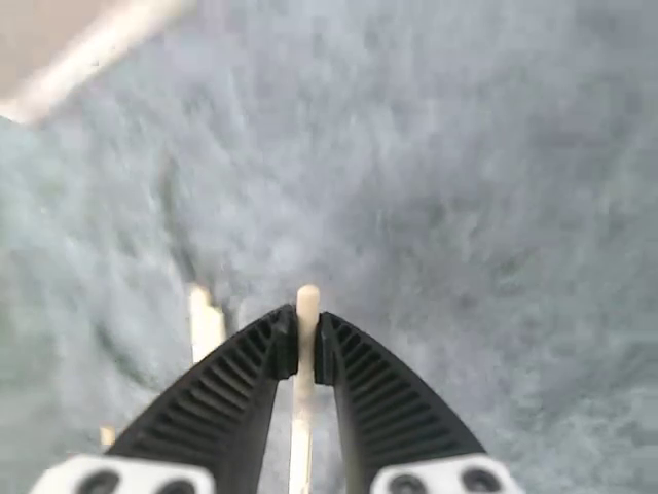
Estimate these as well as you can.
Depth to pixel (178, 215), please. 0.167 metres
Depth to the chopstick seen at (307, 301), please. 0.120 metres
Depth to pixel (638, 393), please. 0.130 metres
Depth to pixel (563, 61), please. 0.133 metres
